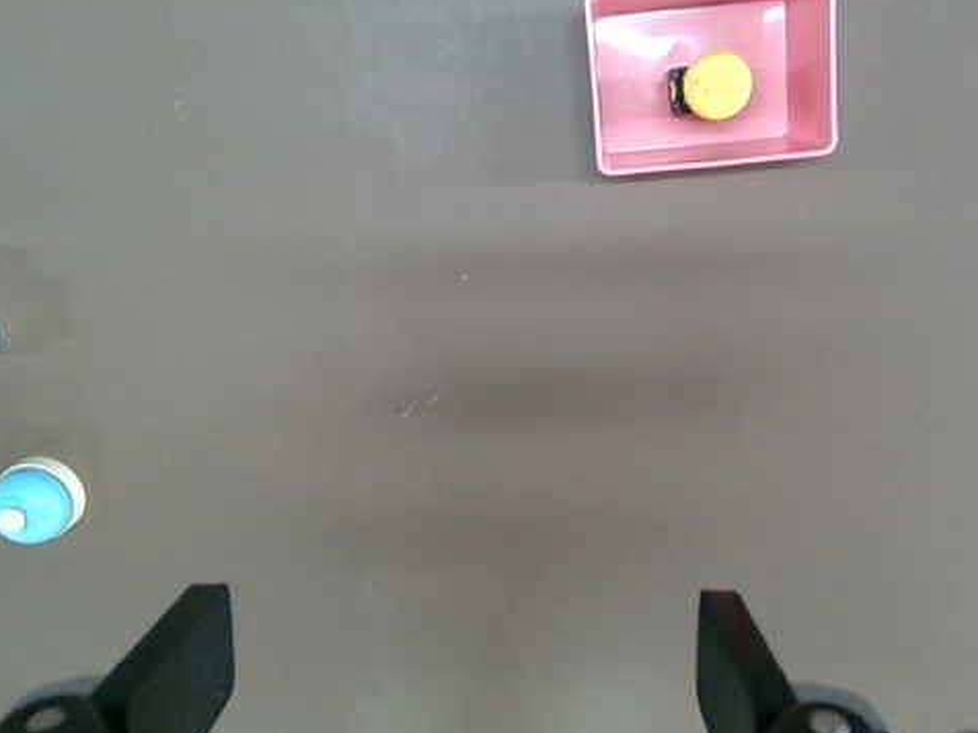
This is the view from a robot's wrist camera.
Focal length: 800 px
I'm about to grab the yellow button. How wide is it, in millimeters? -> ~38 mm.
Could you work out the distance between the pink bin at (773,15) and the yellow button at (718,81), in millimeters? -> ~107 mm.
